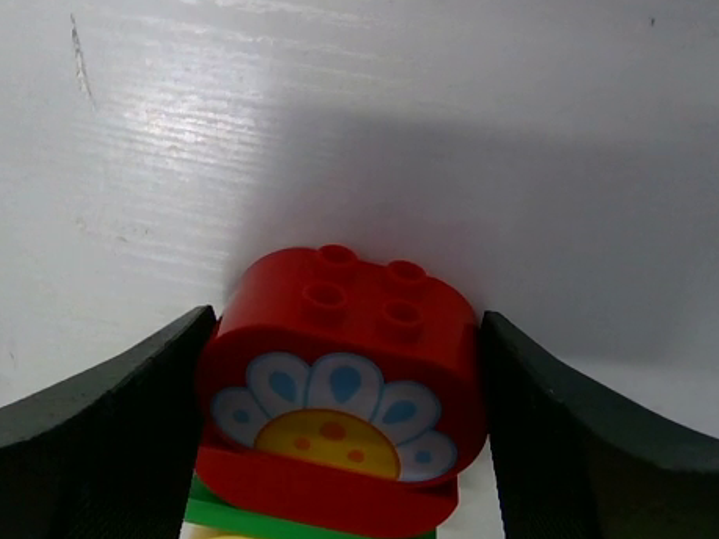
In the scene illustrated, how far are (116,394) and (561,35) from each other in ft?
0.33

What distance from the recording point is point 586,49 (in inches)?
4.58

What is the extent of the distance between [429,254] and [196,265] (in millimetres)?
59

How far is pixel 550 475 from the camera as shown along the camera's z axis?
0.09 metres

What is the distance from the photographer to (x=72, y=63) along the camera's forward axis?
0.436ft

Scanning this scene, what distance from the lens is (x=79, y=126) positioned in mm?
140

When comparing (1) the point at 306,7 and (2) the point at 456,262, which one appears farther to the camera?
(2) the point at 456,262

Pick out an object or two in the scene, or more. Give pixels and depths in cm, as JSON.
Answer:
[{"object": "green plate", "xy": [318, 533], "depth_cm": 15.0}]

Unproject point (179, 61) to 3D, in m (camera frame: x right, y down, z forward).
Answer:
(-0.038, -0.044, 0.129)

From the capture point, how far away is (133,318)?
0.548 feet

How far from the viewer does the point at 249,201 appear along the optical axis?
0.472 feet

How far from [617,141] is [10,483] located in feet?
0.39

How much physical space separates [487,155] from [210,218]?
0.07 meters

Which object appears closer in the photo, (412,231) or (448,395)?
(448,395)

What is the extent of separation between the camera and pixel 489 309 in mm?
150

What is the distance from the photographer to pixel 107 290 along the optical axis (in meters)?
0.16

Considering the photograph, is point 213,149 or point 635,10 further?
point 213,149

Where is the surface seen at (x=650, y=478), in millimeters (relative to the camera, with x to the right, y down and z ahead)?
(27, 19, 57)
